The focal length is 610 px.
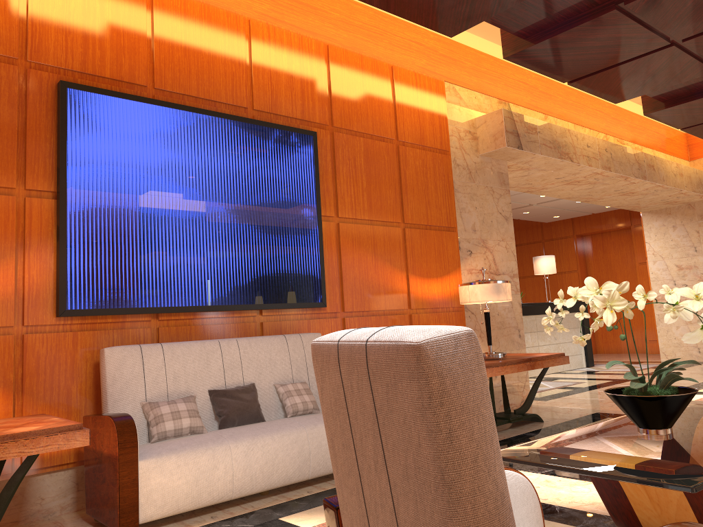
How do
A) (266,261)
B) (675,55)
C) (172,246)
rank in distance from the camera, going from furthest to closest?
1. (675,55)
2. (266,261)
3. (172,246)

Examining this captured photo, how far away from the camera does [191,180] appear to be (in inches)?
167

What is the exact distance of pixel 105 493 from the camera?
310 cm

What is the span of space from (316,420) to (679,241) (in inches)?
367

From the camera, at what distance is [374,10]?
19.3 feet

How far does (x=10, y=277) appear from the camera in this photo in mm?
3464

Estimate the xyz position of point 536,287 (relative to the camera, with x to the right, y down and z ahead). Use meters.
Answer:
(4.41, 1.16, 14.49)

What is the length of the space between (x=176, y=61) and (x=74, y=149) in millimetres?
1048

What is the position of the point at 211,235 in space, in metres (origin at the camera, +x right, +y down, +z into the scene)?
(-0.99, -0.02, 4.28)

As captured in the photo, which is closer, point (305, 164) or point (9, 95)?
point (9, 95)

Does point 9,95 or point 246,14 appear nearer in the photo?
point 9,95

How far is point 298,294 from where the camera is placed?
4.69 m

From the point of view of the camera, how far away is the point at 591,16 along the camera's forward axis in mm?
4894

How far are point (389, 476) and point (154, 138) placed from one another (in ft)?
11.5

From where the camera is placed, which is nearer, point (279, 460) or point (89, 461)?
point (89, 461)

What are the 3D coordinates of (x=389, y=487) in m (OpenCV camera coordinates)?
(0.07, 0.44, 1.09)

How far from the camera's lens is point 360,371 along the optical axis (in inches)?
44.8

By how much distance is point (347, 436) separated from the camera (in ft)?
4.09

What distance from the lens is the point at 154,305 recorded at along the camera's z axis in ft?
12.9

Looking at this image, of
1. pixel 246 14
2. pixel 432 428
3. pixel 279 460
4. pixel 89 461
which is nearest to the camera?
pixel 432 428

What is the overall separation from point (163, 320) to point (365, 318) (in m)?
1.79

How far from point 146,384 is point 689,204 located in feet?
33.7

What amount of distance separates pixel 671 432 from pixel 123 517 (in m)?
2.50
